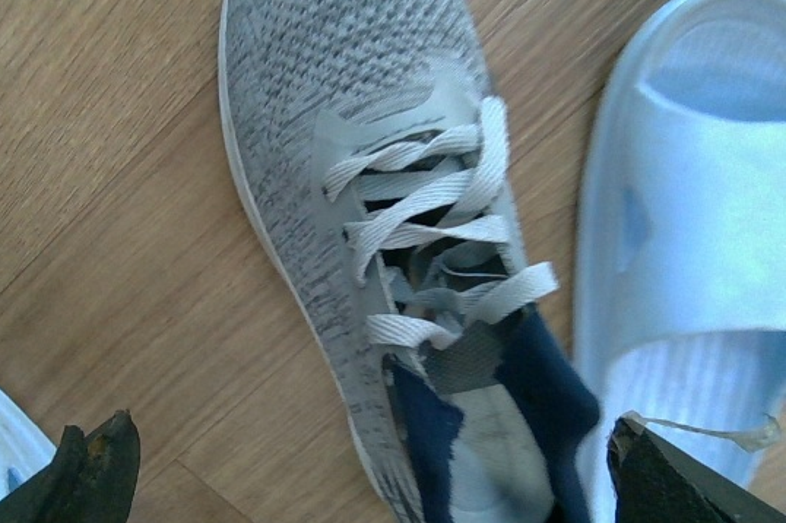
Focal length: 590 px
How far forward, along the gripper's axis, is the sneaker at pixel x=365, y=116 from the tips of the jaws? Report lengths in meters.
0.088 metres.
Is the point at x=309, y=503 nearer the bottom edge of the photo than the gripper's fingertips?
Yes.
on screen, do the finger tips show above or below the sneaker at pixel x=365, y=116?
Below.
